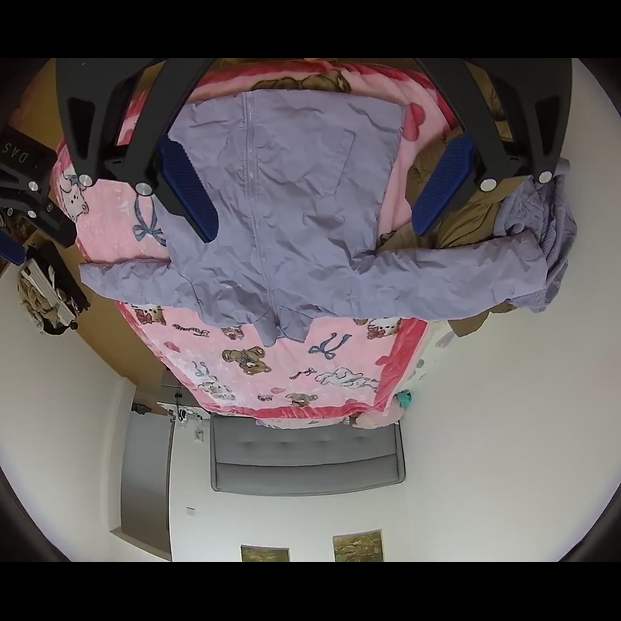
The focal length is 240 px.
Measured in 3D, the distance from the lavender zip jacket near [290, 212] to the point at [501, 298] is 48 cm.
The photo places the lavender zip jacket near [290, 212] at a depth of 46 cm.
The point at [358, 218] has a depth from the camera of 48 cm.
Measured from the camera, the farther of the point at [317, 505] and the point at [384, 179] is the point at [317, 505].
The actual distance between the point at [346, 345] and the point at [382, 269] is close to 47 cm.
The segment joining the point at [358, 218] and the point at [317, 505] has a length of 204 cm.
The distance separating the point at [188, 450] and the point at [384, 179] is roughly 240 cm.
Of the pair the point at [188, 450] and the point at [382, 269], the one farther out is the point at [188, 450].
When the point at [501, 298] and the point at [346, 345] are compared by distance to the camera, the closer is the point at [501, 298].
